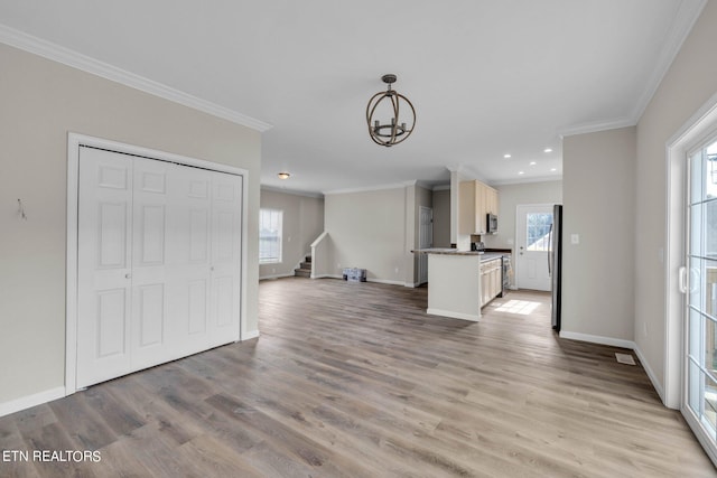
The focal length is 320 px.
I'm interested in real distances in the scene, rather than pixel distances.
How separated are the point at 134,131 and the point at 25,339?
1.86m

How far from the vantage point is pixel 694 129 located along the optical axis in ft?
6.60

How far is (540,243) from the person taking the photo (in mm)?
7453

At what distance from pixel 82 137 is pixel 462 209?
566cm

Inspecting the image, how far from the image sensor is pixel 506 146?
194 inches

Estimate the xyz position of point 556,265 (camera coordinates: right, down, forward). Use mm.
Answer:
(2730, 371, 4445)

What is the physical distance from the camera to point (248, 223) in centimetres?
391

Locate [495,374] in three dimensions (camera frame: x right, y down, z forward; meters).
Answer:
(1.28, 1.26, 2.99)

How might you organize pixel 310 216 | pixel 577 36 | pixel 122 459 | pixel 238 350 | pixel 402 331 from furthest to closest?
pixel 310 216 > pixel 402 331 > pixel 238 350 > pixel 577 36 > pixel 122 459

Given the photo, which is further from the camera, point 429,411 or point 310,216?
point 310,216

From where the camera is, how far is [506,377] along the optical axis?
292cm

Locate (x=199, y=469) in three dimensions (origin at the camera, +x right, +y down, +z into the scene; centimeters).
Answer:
(-87, 127, 177)

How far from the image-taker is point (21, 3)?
6.55 ft

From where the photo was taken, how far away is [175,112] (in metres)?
3.21

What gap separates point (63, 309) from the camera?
8.32 feet

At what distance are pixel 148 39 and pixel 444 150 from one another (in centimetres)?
409

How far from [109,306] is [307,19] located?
111 inches

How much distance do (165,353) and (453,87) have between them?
3.80 m

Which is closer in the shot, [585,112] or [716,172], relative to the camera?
[716,172]

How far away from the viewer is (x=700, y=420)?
207 centimetres

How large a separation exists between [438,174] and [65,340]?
21.3ft

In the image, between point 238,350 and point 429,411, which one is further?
point 238,350

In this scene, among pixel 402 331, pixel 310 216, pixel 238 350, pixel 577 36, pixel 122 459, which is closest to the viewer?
pixel 122 459
